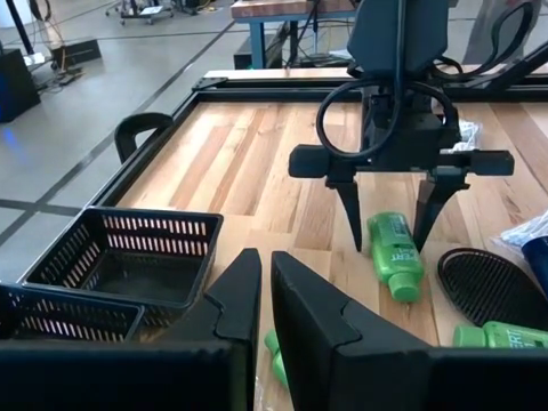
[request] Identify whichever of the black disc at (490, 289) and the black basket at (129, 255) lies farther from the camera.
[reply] The black basket.
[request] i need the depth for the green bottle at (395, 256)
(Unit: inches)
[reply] 13.0 inches.
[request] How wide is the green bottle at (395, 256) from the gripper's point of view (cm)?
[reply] 3.9 centimeters.
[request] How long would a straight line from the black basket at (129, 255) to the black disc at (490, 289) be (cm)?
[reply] 34.6 centimeters.
